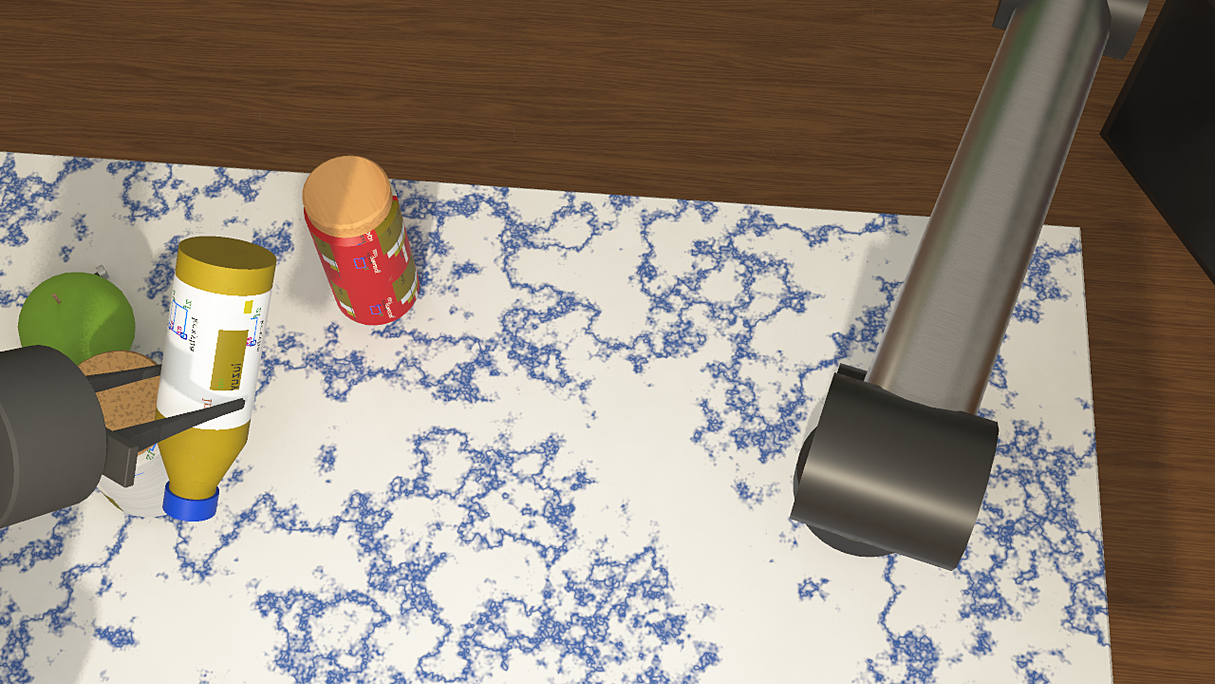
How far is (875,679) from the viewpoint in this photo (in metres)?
0.93

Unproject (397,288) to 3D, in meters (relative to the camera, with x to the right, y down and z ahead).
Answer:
(-0.153, -0.039, 1.023)

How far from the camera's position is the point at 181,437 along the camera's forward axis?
76.6 centimetres

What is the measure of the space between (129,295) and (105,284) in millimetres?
64

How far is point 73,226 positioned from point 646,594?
1.761ft

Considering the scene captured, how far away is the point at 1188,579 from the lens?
1613mm

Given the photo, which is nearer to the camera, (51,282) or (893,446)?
(893,446)

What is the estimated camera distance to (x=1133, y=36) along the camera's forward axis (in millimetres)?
854

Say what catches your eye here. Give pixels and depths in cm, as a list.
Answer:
- bottle [211,364]: 75.2 cm

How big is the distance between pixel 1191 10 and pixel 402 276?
1135 mm

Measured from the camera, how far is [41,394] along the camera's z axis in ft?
2.14

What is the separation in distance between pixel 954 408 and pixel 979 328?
0.05 meters

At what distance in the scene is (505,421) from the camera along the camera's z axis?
1022mm

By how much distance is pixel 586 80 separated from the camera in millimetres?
1954

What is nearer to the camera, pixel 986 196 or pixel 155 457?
pixel 986 196

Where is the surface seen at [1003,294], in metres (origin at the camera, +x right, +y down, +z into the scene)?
(0.205, -0.024, 0.730)

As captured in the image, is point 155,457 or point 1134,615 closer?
point 155,457

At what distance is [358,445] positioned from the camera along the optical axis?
101.5 centimetres
